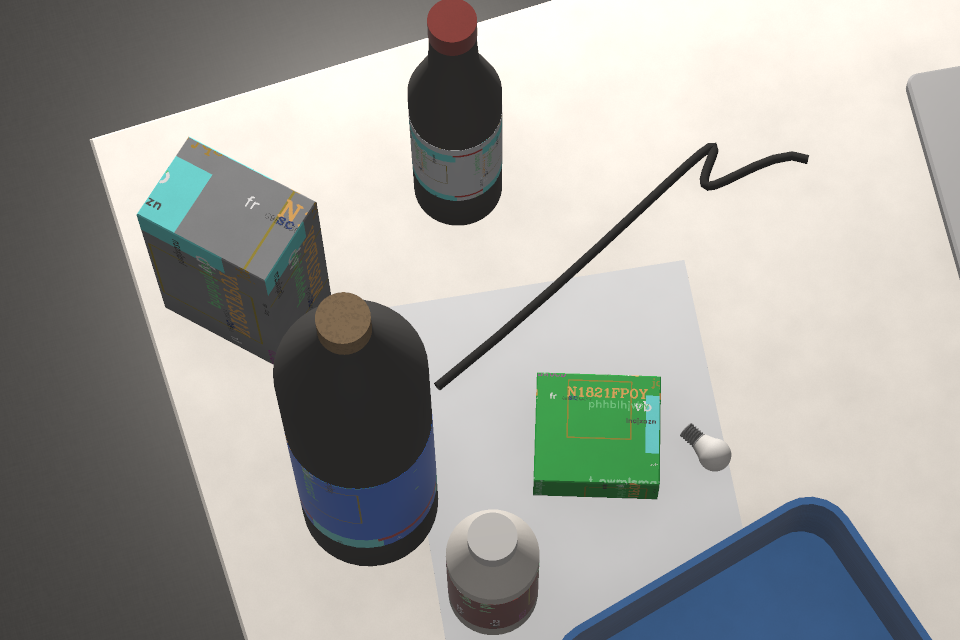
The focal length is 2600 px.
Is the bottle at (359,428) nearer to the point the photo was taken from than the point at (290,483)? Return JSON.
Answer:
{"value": true}
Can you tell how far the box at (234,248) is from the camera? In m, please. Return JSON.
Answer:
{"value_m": 1.59}
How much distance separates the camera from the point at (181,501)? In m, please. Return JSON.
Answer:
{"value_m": 2.65}
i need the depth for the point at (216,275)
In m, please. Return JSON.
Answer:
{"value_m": 1.62}
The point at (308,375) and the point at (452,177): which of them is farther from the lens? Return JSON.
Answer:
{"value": "point at (452,177)"}
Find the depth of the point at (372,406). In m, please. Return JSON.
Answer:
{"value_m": 1.44}
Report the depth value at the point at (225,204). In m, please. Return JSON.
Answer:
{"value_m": 1.60}
